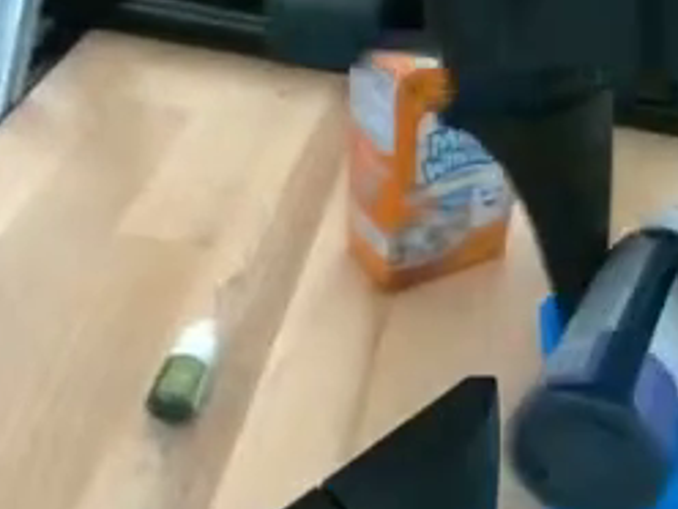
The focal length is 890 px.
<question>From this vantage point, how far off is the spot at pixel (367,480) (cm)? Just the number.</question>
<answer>7.6</answer>
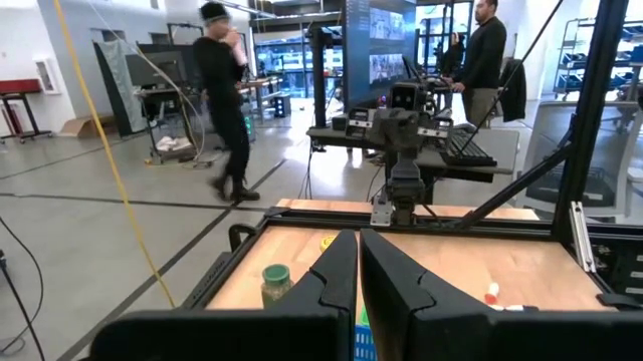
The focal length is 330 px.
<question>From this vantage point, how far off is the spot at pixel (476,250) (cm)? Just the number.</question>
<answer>73.8</answer>
